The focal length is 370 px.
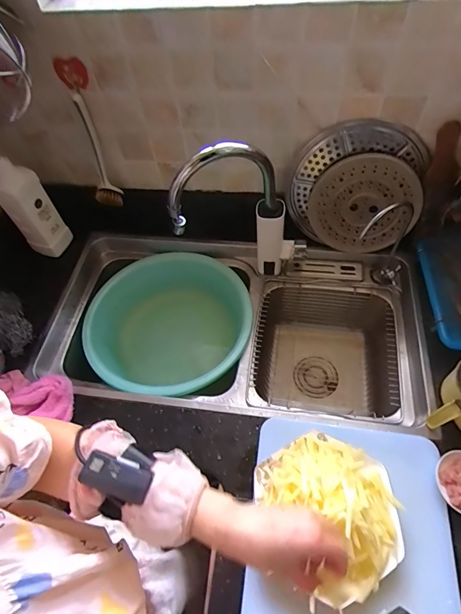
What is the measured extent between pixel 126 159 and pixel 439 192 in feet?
2.189

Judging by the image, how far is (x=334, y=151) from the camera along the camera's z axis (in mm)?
724

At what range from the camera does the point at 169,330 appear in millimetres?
1028

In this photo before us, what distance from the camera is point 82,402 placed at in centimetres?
71.6

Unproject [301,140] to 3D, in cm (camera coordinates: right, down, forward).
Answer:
(14.0, -32.7, 72.3)

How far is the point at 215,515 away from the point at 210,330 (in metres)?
0.677

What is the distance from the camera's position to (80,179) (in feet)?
3.327

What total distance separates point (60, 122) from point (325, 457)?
81.3cm

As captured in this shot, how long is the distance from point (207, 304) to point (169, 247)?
0.633 ft

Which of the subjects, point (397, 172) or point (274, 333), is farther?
point (274, 333)

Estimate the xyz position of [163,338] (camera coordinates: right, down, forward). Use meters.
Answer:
(-0.189, 0.089, 1.033)

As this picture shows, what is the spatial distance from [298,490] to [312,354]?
48.1 centimetres

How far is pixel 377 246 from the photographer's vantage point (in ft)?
2.755

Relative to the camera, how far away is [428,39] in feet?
1.840

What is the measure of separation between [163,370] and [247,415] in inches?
17.17

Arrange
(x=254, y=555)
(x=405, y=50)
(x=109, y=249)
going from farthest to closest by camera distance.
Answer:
(x=109, y=249)
(x=405, y=50)
(x=254, y=555)

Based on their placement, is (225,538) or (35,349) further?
(35,349)

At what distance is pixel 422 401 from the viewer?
0.703 m

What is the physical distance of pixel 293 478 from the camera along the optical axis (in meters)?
0.549

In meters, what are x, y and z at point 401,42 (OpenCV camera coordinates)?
(0.263, -0.406, 0.564)

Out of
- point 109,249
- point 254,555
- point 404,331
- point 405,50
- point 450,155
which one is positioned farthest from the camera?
point 109,249

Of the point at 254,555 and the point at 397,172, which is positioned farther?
the point at 397,172

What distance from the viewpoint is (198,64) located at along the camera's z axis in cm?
63.7
